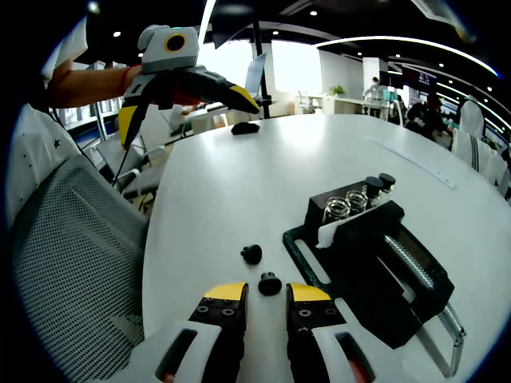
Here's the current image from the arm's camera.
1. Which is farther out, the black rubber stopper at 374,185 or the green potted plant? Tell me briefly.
Farther: the green potted plant
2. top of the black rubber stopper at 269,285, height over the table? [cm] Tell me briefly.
Its top is 1.6 centimetres up.
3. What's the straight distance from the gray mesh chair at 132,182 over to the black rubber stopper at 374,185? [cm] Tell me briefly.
~165.8 centimetres
